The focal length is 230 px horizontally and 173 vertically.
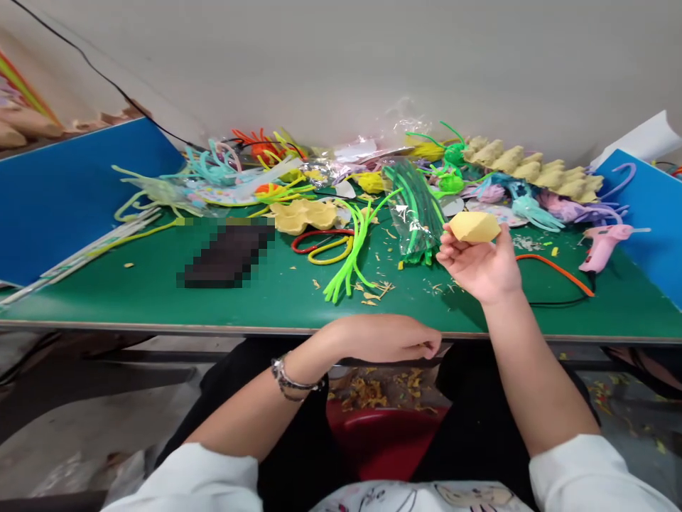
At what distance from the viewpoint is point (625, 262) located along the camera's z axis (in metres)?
0.302

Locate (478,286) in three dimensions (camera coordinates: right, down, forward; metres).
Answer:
(0.152, 0.045, 0.230)

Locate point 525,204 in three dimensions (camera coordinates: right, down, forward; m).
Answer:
(0.361, -0.137, 0.383)

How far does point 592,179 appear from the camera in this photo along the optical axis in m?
0.355

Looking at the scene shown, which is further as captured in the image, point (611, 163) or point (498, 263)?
point (611, 163)

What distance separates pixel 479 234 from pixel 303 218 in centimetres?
31.1

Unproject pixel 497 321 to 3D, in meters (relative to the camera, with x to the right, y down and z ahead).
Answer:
(0.170, 0.095, 0.220)

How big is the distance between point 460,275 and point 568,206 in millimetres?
347

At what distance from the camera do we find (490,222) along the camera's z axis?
189mm

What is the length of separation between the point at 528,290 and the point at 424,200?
0.264 metres

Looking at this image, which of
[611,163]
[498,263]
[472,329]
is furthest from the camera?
[611,163]

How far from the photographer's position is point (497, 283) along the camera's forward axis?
20.9 cm

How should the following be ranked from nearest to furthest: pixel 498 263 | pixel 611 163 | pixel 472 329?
pixel 498 263 → pixel 472 329 → pixel 611 163

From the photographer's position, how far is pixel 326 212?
0.441 metres

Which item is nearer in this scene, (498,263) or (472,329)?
(498,263)

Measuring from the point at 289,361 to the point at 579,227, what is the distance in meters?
0.592

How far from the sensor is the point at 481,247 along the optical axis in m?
0.232

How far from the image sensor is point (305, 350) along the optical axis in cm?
21.3

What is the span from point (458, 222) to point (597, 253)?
0.311 m

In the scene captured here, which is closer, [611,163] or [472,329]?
[472,329]

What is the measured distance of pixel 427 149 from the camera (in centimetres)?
51.1

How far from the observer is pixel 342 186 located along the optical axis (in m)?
0.508

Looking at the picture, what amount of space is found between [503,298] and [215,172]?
2.006 ft
